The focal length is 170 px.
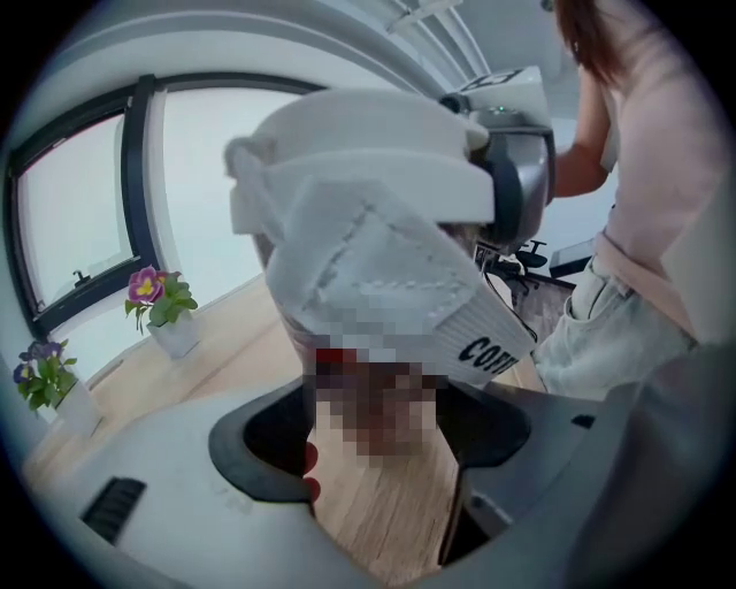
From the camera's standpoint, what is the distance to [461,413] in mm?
79

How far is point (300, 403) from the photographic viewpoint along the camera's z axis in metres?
0.088

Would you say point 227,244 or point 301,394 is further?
point 227,244

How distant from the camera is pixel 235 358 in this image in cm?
20.5

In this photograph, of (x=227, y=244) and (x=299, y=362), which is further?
(x=227, y=244)

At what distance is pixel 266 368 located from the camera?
0.192 metres

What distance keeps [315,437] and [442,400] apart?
11.8 cm

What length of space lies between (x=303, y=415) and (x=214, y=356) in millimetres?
231

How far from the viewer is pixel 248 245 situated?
30.87 inches

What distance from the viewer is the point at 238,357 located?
0.208 meters

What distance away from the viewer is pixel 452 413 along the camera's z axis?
3.37 inches

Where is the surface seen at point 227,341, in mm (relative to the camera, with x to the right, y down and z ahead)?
(-241, 81, 238)

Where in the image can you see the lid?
(368, 150)

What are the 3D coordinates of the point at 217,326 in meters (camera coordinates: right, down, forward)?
(-0.303, 0.066, 0.277)

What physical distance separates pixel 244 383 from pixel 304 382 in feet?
0.492

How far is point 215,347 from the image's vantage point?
222mm

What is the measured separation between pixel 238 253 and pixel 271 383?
87.1cm
